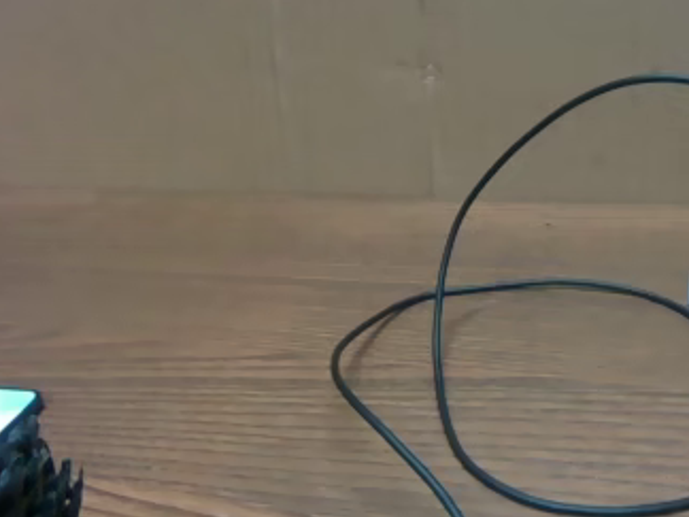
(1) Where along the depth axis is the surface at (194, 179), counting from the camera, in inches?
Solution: 29 inches
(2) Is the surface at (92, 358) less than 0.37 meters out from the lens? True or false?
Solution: False
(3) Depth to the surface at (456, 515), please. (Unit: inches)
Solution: 12 inches
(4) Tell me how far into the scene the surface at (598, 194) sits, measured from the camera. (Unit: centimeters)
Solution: 59 centimeters
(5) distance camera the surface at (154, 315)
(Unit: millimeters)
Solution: 522 millimeters
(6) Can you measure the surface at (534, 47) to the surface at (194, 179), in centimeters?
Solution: 37 centimeters
